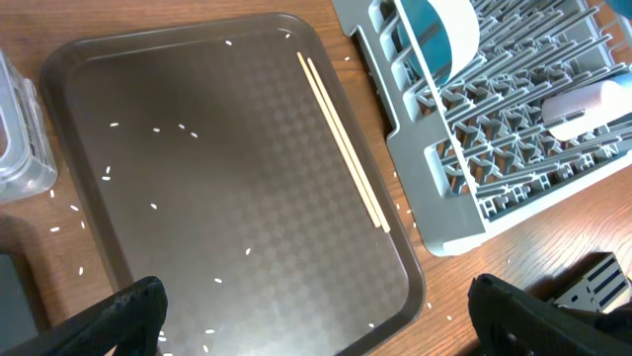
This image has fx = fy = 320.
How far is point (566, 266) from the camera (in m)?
0.502
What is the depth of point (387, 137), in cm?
42.0
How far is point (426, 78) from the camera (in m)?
0.347
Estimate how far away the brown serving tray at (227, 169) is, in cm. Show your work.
Actual size ≈ 30.2 cm
Opposite edges: (99, 243), (365, 142)
Apparent size = sqrt((365 - 99)^2 + (243 - 142)^2) = 285 px
Distance = focal length * actual size / apparent size = 320 * 30.2 / 285 = 33.9 cm
